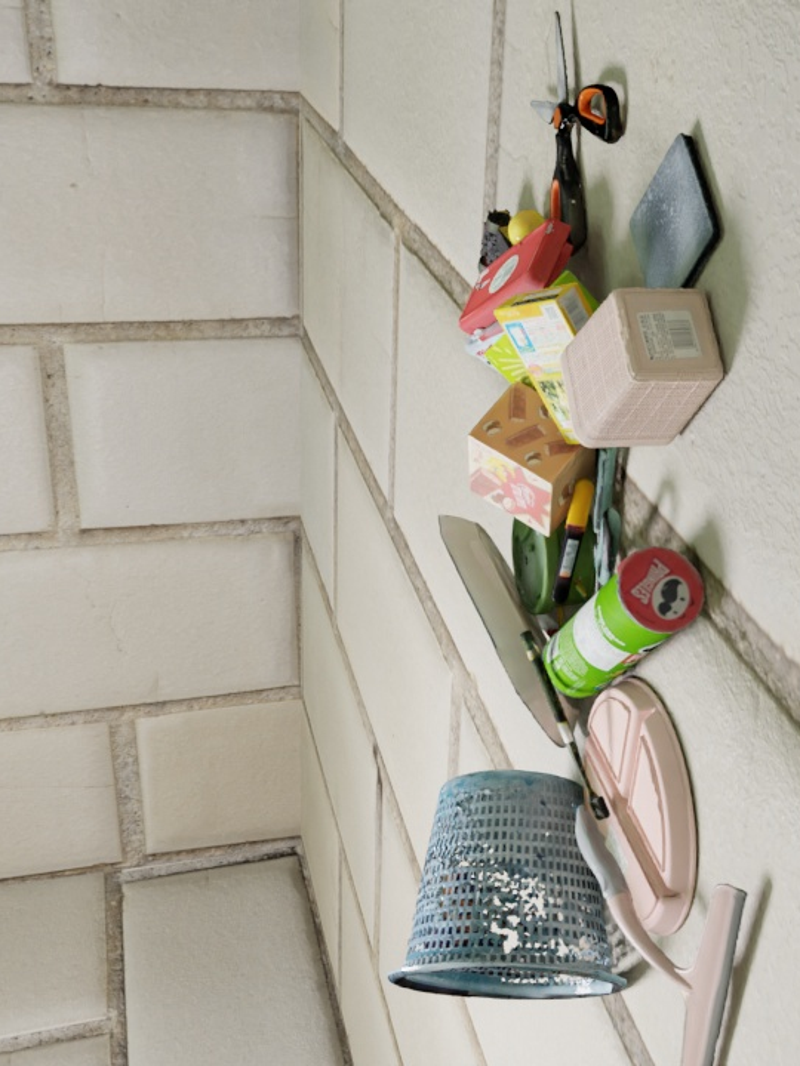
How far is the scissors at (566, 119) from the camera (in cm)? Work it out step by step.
Edges: (553, 13), (584, 247)
Real size parallel to the image plane ≈ 21.8 cm
Size in the image = √((584 − 553)² + (247 − 13)²) = 236 px
Focal length ≈ 1360 px
Distance from the camera = focal length × real size ÷ size in the image = 1360 × 21.8 ÷ 236 = 125.6 cm
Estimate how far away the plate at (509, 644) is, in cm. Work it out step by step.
Edges: (456, 516), (570, 742)
Real size parallel to the image plane ≈ 25.6 cm
Size in the image = √((570 − 456)² + (742 − 516)²) = 253 px
Distance from the camera = focal length × real size ÷ size in the image = 1360 × 25.6 ÷ 253 = 137.6 cm
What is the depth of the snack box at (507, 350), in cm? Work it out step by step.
Edges: (493, 370), (587, 288)
Real size parallel to the image plane ≈ 11.0 cm
Size in the image = √((587 − 493)² + (370 − 288)²) = 125 px
Distance from the camera = focal length × real size ÷ size in the image = 1360 × 11.0 ÷ 125 = 119.7 cm
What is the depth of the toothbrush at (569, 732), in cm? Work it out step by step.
Edges: (533, 627), (608, 817)
Real size parallel to the image plane ≈ 18.5 cm
Size in the image = √((608 − 533)² + (817 − 627)²) = 204 px
Distance from the camera = focal length × real size ÷ size in the image = 1360 × 18.5 ÷ 204 = 123.3 cm
